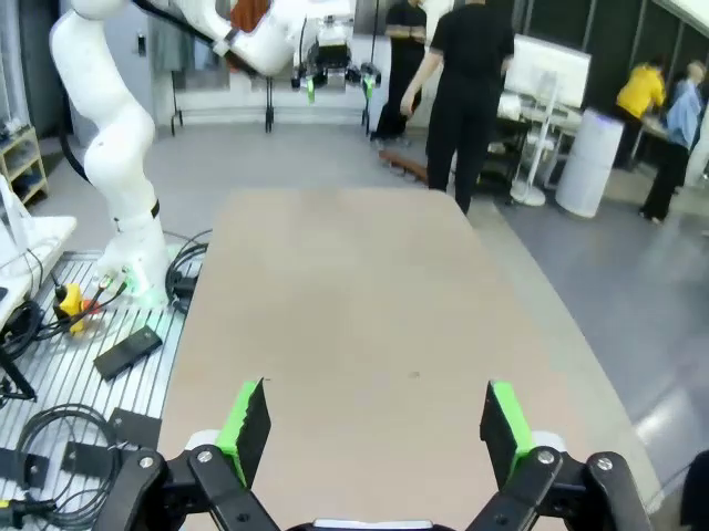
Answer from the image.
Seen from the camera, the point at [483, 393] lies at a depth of 0.555 m.
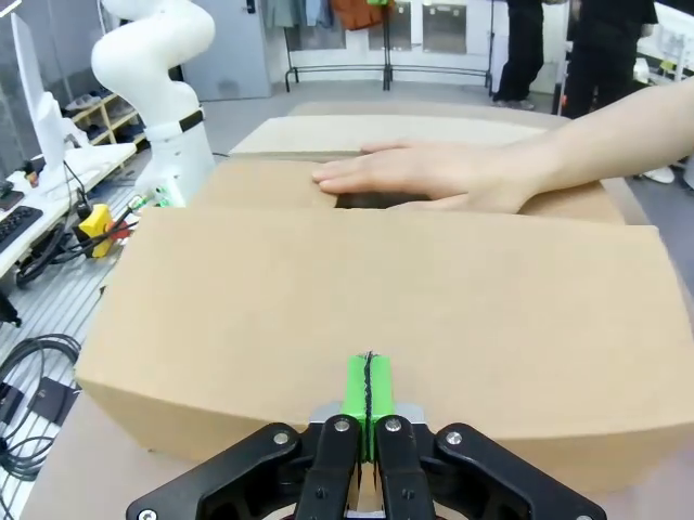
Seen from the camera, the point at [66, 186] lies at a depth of 0.794 m.
